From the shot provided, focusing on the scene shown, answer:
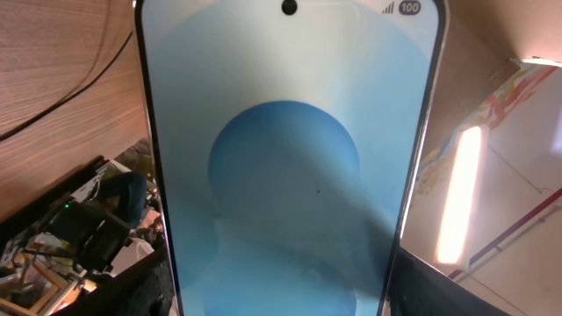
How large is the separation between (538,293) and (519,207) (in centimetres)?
75.0

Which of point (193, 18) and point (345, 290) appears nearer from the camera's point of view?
point (193, 18)

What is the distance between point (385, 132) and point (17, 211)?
54.0cm

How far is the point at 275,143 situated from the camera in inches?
3.01

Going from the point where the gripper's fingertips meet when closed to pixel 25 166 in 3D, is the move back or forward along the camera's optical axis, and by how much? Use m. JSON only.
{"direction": "forward", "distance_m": 0.266}

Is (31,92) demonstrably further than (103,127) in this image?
No

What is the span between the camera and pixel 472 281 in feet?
8.710

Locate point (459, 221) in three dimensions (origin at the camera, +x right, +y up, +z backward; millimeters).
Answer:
(1765, -623, -2800)

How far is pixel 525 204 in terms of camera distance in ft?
8.712

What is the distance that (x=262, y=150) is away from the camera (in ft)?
0.254

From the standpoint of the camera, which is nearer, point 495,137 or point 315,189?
point 315,189

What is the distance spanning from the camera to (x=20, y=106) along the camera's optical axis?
11.24 inches

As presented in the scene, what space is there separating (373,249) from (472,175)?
3332 millimetres

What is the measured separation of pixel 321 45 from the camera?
0.068 m

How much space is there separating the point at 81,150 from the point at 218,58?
20.71 inches

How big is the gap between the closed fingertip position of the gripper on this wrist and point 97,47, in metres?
0.370

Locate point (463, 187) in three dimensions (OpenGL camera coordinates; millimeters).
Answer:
(1822, -287, -2835)

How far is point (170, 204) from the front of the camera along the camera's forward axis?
8.3cm

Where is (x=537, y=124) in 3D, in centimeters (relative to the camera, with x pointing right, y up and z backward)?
(247.3, 33.5, -271.7)

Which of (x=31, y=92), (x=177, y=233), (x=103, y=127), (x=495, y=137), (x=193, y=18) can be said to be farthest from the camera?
(x=495, y=137)

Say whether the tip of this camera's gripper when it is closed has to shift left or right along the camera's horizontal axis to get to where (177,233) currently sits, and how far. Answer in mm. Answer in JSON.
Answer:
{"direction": "left", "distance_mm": 31}

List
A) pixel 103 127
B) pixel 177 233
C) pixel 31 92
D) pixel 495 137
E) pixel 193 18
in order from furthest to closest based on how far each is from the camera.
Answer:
pixel 495 137
pixel 103 127
pixel 31 92
pixel 177 233
pixel 193 18

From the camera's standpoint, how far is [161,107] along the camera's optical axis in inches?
2.85

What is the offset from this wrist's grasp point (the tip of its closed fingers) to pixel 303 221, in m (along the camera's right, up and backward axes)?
(0.008, 0.015, 0.009)

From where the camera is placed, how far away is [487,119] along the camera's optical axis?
2862mm

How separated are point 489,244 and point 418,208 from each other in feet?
2.275

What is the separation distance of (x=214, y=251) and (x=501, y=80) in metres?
1.056
